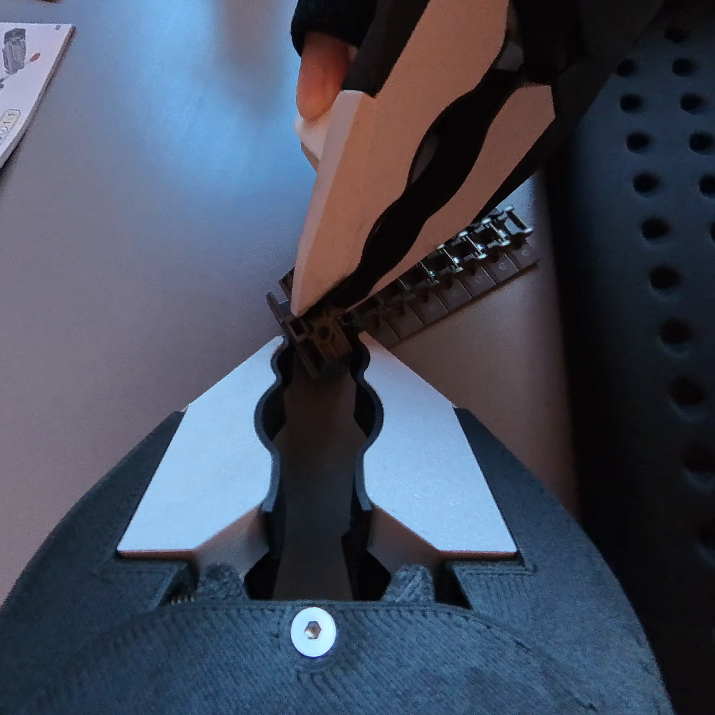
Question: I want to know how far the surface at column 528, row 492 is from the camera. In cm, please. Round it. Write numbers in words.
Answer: eight centimetres

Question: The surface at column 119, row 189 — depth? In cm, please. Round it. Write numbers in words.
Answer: eighteen centimetres

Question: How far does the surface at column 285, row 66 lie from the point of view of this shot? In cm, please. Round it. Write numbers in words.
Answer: twenty-one centimetres

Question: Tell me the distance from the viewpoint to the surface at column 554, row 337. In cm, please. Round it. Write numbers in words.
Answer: sixteen centimetres

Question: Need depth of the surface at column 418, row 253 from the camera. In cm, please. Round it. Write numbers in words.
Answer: thirteen centimetres

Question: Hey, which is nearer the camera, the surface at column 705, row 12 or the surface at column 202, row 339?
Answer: the surface at column 202, row 339

